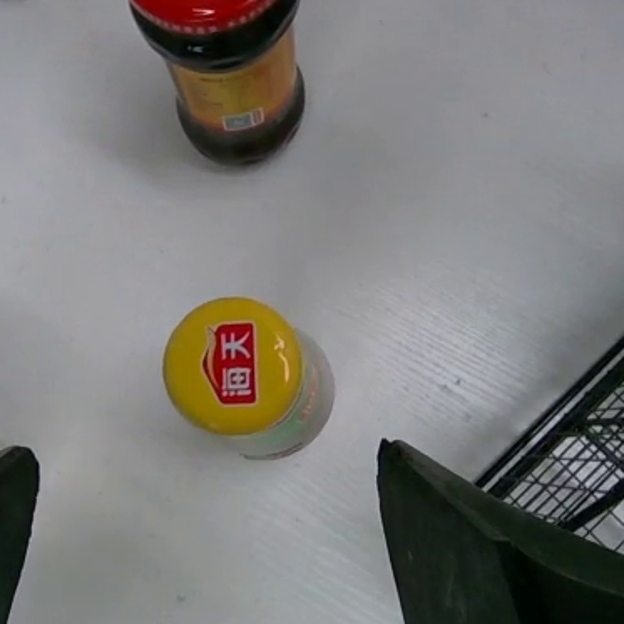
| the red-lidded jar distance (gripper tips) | 156 millimetres |
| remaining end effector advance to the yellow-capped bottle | 15 millimetres |
